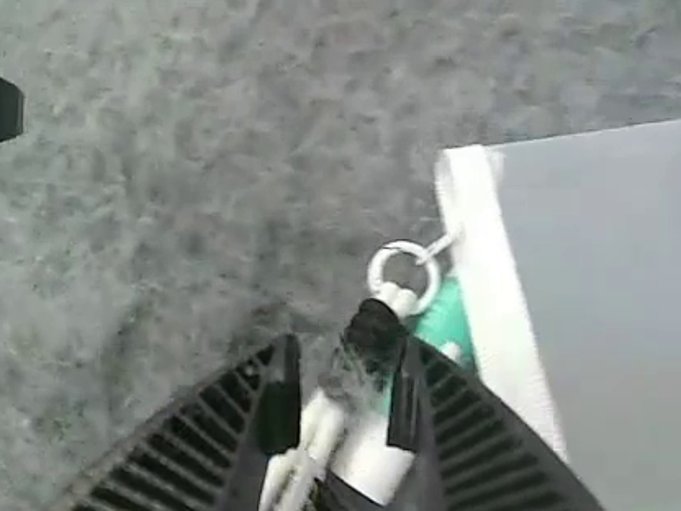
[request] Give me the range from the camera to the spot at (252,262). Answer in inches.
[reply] About 9.7 in.
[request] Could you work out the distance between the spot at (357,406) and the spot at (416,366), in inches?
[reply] About 4.0 in.
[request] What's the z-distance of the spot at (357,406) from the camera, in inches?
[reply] About 8.8 in.
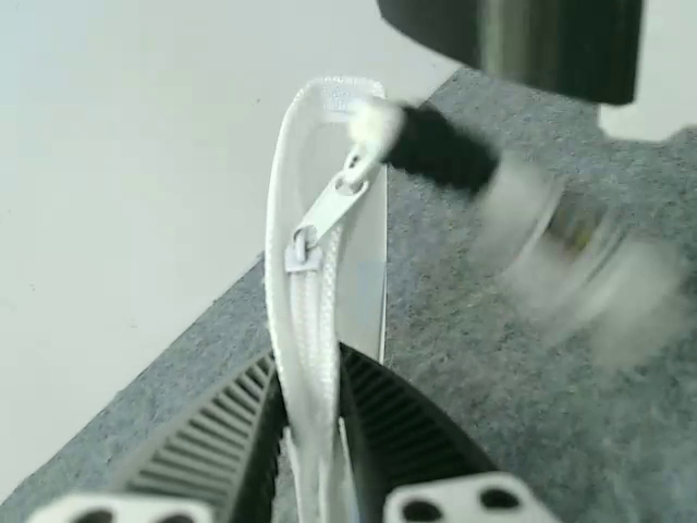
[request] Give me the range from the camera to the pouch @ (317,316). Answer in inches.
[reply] About 4.3 in.
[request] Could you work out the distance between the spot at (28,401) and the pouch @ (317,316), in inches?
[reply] About 20.7 in.
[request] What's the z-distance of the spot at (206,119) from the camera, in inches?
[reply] About 18.4 in.
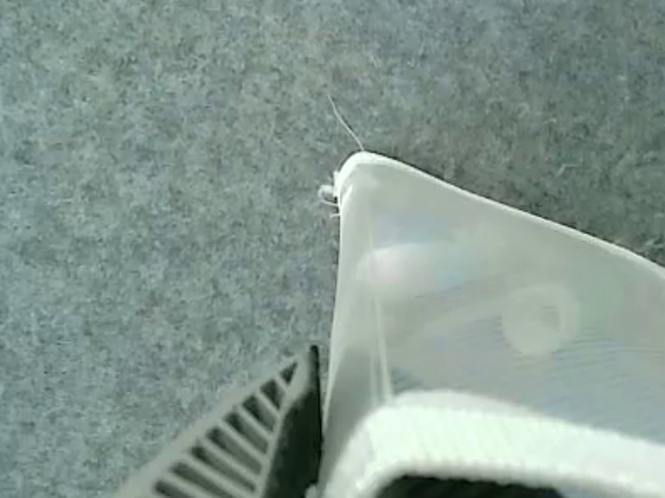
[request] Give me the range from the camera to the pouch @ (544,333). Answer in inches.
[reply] About 10.8 in.
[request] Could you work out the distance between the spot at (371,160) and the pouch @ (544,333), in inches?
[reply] About 3.6 in.
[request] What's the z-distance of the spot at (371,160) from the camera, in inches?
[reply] About 11.3 in.
